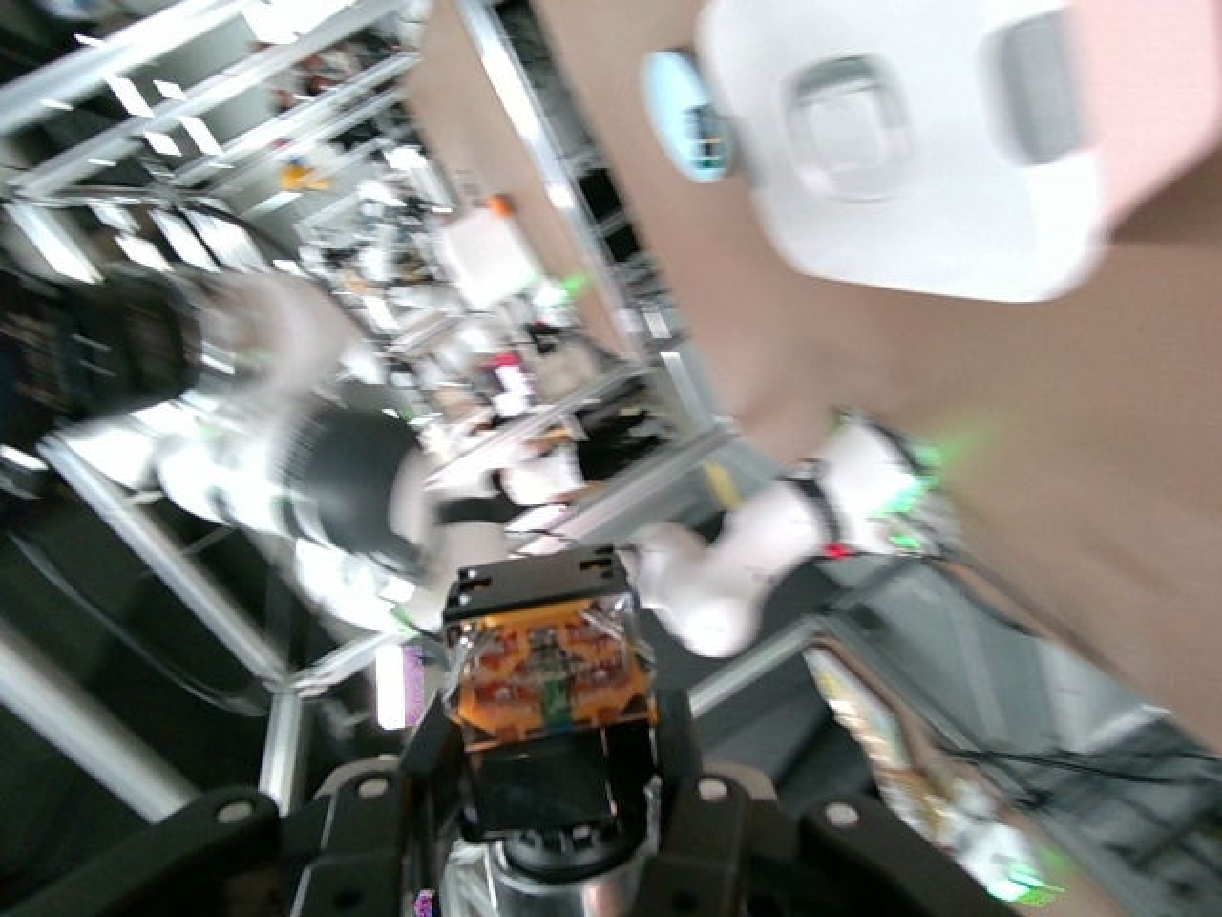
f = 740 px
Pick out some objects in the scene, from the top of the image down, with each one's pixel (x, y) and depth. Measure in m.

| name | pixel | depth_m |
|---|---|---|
| light blue round object | [682, 113] | 0.968 |
| white and pink container | [986, 149] | 0.384 |

